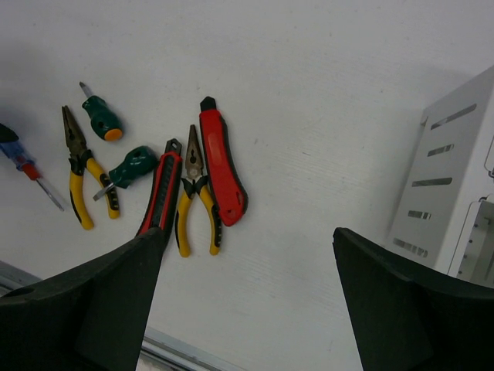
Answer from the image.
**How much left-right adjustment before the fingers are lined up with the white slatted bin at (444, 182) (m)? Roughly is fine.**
0.16 metres to the right

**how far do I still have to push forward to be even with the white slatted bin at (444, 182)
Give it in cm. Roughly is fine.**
Around 8 centimetres

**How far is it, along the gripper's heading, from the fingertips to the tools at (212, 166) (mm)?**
Around 176 millimetres

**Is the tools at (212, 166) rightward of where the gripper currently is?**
No

